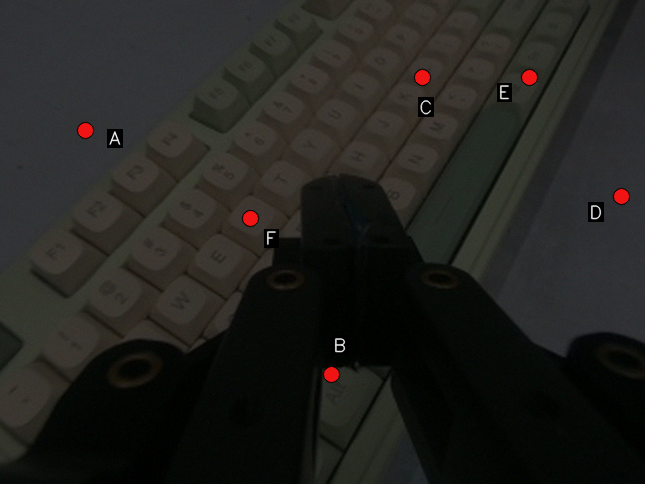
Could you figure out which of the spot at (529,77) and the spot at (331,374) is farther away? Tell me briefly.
Probably the spot at (529,77).
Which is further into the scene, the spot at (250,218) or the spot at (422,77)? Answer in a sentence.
The spot at (422,77) is the farther one.
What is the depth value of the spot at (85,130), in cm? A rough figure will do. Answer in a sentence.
It's 23 cm away.
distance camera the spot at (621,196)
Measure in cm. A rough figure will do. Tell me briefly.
Around 18 cm.
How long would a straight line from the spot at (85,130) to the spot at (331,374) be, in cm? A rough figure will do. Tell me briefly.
19 cm or so.
